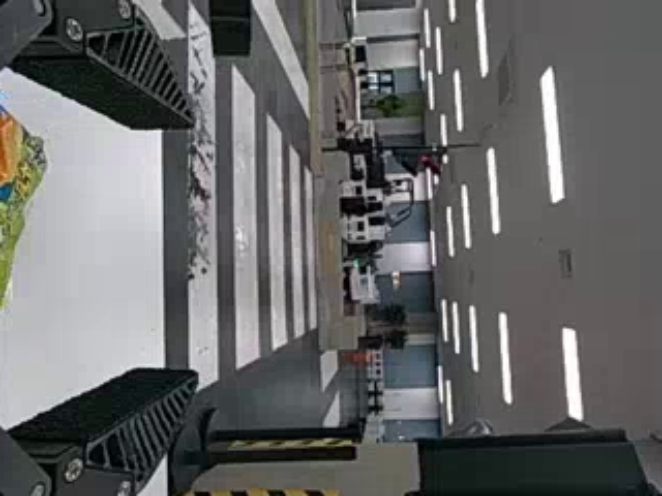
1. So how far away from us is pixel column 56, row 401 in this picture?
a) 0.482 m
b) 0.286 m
a) 0.482 m
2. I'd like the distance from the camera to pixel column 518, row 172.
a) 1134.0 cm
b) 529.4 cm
b) 529.4 cm
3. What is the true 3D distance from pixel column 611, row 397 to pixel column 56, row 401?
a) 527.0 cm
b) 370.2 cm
b) 370.2 cm
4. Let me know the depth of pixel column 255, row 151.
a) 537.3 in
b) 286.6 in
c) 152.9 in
c) 152.9 in
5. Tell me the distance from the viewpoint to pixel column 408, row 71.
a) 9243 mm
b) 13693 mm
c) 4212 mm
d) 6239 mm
b) 13693 mm
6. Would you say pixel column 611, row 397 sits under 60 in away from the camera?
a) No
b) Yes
a) No
